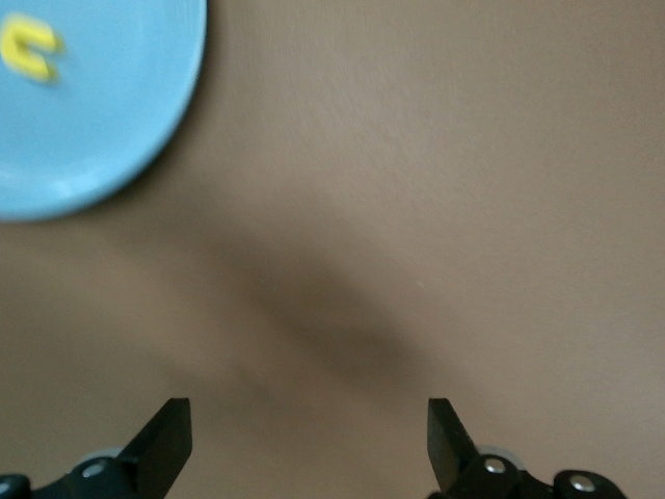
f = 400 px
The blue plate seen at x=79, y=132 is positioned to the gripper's left.
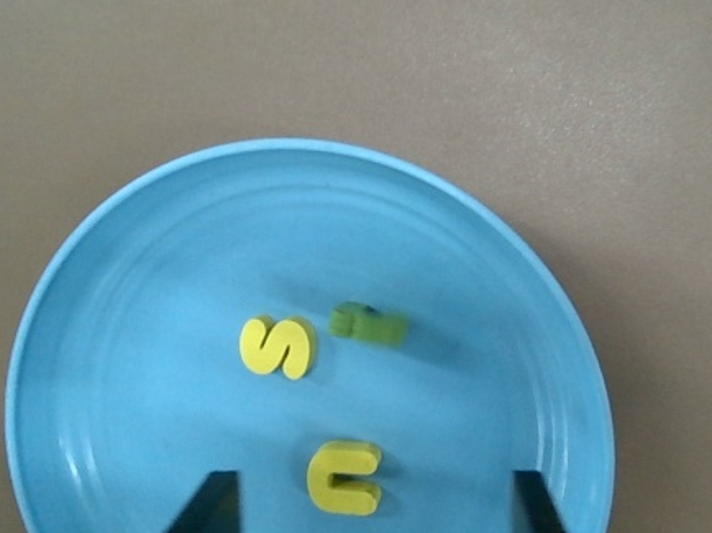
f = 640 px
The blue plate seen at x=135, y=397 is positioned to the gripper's left.
